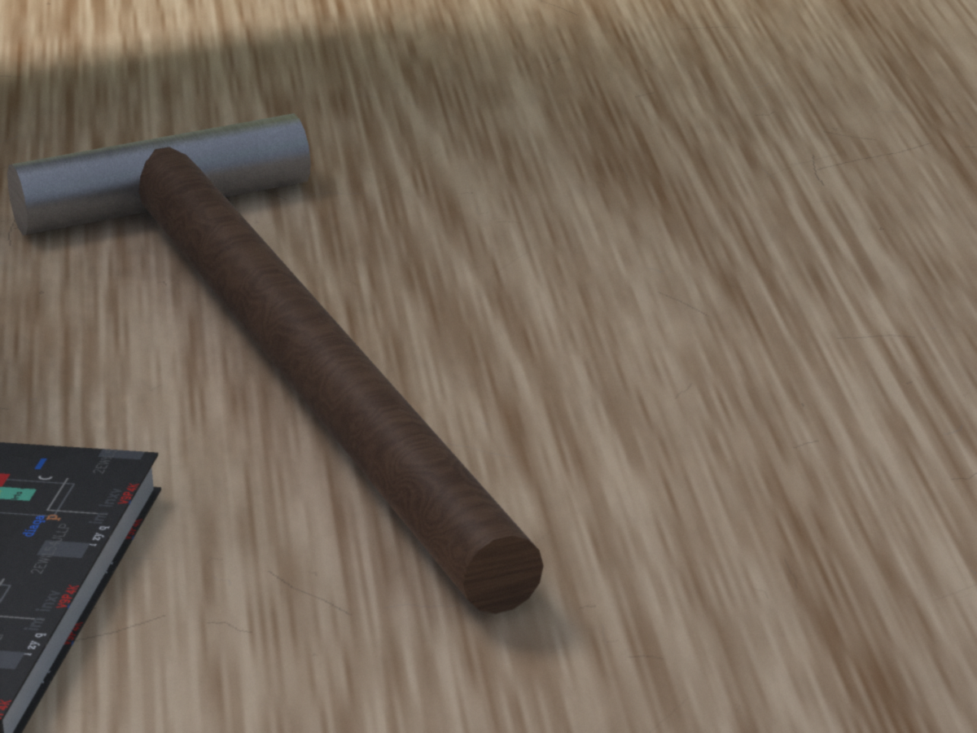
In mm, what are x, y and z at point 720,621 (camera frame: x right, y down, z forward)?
(66, 73, 865)

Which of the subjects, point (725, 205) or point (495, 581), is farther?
point (725, 205)

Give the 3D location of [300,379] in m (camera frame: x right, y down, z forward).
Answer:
(-0.061, 0.004, 0.975)

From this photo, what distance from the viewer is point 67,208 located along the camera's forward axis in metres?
1.112

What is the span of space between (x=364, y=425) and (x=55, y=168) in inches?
9.26

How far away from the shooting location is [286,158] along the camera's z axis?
1140 mm

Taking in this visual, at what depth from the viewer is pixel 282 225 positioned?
1123 millimetres

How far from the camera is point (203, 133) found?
113.6 cm

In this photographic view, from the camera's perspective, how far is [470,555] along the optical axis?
2.824ft

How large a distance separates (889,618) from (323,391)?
20.1cm

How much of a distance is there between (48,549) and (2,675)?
6.8 centimetres

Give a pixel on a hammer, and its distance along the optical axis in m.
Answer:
(290, 326), 0.992 m

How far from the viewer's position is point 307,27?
1.310m

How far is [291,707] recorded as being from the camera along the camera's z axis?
0.832 metres

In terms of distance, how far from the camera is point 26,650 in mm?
837

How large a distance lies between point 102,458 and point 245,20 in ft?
1.393

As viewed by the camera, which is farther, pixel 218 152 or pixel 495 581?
pixel 218 152

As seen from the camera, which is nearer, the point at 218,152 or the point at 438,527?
the point at 438,527
